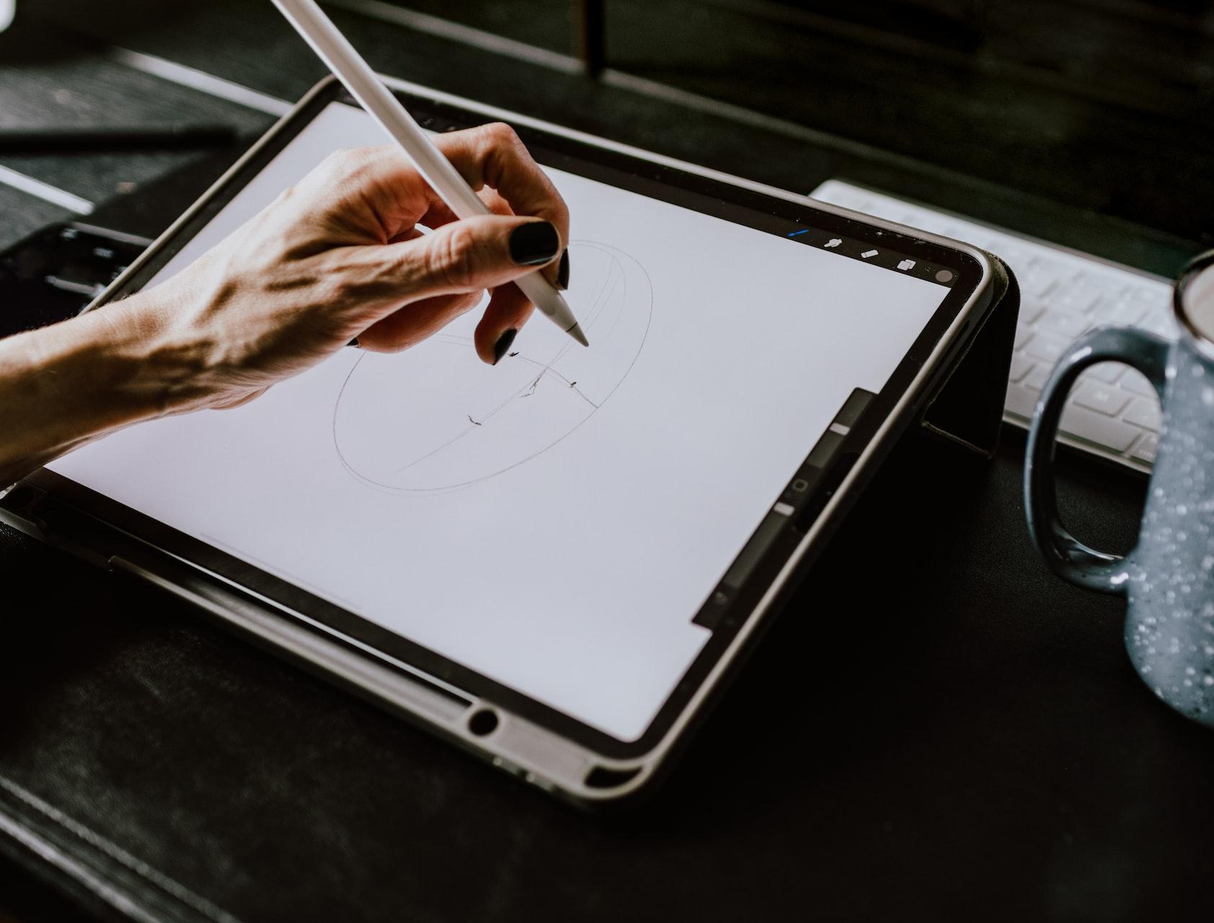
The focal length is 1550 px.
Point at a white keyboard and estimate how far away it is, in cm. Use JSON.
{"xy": [1057, 322], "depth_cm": 60.8}
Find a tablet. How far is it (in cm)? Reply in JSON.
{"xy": [546, 452], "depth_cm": 53.5}
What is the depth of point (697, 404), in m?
0.530
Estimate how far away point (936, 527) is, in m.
0.554
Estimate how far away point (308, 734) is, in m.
0.505
